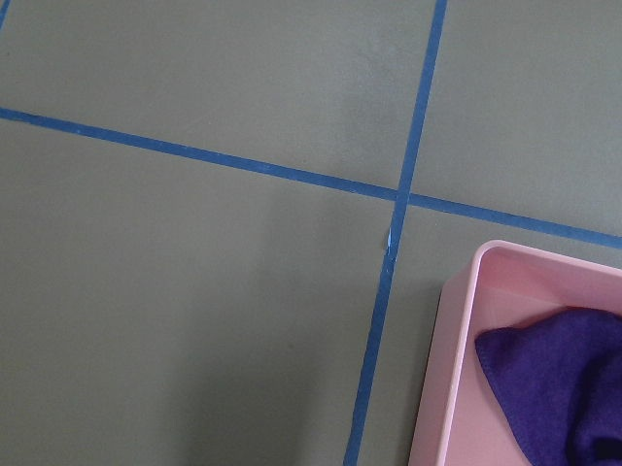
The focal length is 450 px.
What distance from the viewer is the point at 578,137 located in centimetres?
38.0

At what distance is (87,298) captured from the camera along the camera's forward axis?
0.360 m

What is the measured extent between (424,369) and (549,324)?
0.099 m

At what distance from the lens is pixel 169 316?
356 mm

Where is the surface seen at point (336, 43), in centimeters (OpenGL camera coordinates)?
(2.2, 16.9, -40.3)

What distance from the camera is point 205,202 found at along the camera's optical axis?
37.5 cm

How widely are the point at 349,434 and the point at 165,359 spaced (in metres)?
0.151

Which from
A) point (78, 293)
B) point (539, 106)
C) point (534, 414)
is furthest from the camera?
point (539, 106)

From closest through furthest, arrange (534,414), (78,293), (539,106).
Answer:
1. (534,414)
2. (78,293)
3. (539,106)

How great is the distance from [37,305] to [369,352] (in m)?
0.268

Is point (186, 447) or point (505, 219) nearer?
point (186, 447)

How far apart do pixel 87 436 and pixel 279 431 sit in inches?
5.72

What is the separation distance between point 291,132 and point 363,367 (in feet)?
0.665

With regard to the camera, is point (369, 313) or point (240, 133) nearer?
point (369, 313)

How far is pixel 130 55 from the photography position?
406 millimetres

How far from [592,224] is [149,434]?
385 millimetres

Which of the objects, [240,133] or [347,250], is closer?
[347,250]

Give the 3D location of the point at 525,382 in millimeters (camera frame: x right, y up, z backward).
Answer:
(156, -111, -329)

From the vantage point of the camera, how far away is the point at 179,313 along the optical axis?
0.356 meters

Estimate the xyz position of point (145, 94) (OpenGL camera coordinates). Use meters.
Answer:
(-0.147, 0.121, -0.397)

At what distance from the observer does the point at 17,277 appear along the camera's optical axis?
0.365 metres

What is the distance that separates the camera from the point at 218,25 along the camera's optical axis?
1.345ft

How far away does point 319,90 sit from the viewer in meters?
0.394
